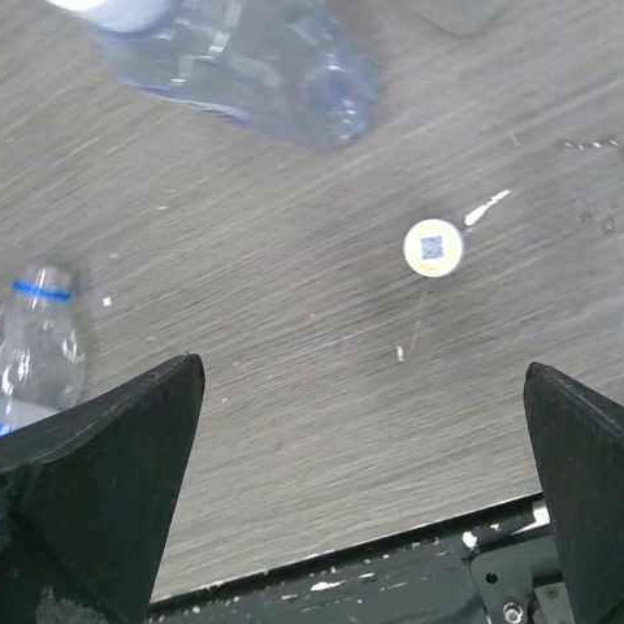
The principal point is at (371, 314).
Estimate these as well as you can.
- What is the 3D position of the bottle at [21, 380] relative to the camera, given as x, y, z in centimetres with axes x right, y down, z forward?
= (-23.1, 4.4, 36.9)
